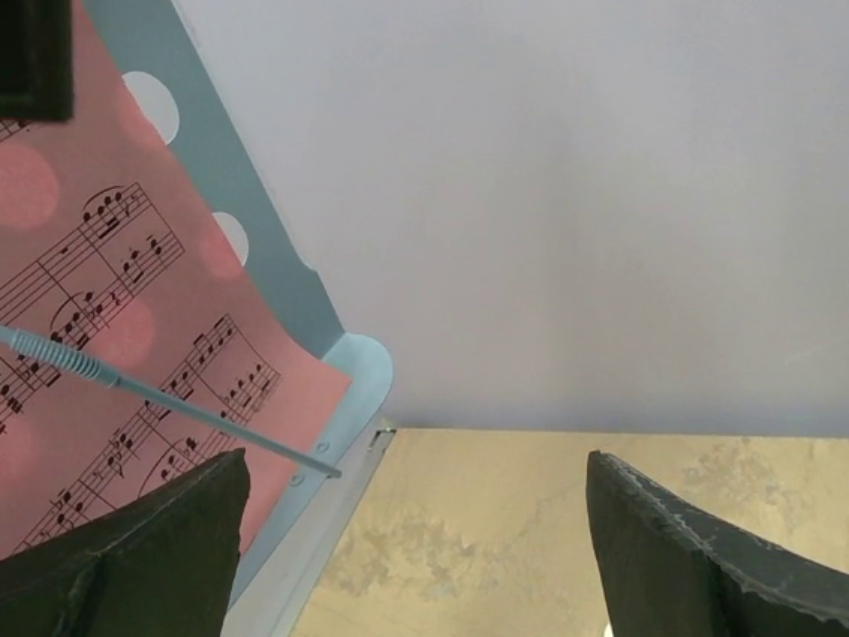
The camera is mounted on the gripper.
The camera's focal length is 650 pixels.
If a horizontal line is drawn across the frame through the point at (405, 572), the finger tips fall above it.
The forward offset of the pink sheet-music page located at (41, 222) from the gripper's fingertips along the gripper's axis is 52 mm.
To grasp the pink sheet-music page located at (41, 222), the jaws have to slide left.
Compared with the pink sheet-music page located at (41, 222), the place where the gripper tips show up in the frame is lower.
